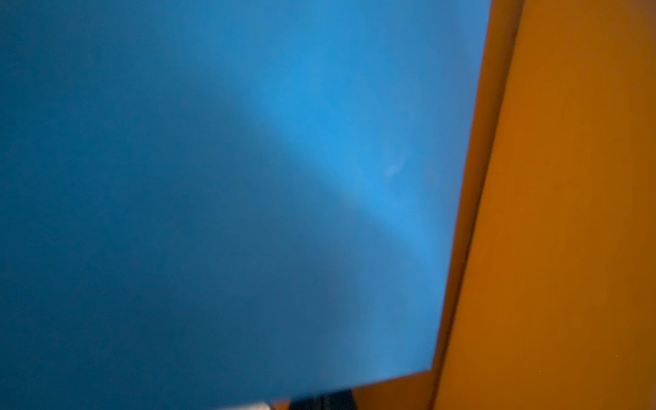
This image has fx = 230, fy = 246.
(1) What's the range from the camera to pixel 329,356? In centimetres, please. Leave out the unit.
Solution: 5.6
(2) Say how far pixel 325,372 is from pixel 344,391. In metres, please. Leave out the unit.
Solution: 0.015
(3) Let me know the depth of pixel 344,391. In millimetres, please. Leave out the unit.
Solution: 65
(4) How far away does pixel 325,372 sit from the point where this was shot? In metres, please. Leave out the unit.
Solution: 0.056
